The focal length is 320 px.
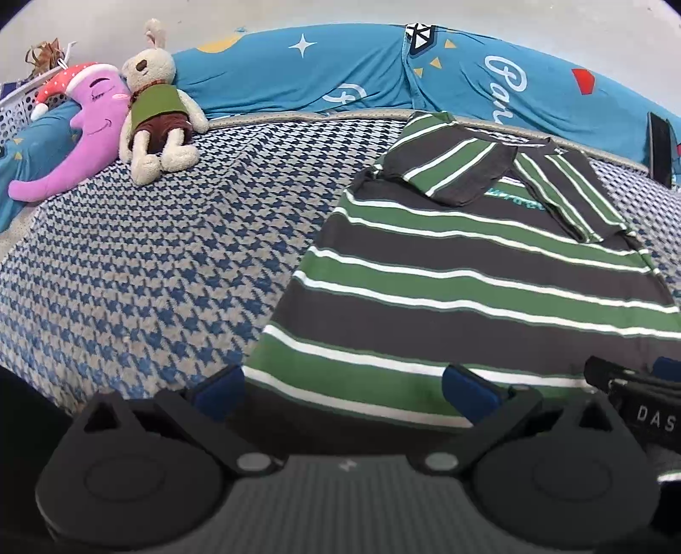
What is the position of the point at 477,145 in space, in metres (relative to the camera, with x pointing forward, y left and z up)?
(0.369, -0.175, 0.199)

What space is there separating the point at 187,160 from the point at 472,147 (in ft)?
1.297

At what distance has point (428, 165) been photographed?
13.39 inches

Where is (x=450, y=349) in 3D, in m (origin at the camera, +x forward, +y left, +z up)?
(0.195, -0.066, -0.036)

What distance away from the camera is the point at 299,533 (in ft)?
0.133

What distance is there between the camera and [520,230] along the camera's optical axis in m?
0.277

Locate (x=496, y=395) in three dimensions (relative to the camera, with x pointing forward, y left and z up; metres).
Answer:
(0.098, -0.052, -0.036)

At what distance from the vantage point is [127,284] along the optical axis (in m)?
0.250

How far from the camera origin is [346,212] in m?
0.289

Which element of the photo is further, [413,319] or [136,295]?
[136,295]

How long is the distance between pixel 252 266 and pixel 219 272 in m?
0.032

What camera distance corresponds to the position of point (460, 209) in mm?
301

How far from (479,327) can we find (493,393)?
11.0 centimetres

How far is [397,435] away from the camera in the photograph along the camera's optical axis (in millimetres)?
162

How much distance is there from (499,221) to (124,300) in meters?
0.366

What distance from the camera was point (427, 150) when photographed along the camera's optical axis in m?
0.359

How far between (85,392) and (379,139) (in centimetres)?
45.4

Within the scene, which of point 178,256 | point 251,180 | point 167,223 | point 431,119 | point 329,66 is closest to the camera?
point 178,256

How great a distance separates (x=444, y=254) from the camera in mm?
257

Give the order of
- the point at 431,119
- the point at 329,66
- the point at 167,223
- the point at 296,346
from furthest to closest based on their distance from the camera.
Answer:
the point at 329,66, the point at 431,119, the point at 167,223, the point at 296,346

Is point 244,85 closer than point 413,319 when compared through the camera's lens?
No

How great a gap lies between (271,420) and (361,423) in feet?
0.169
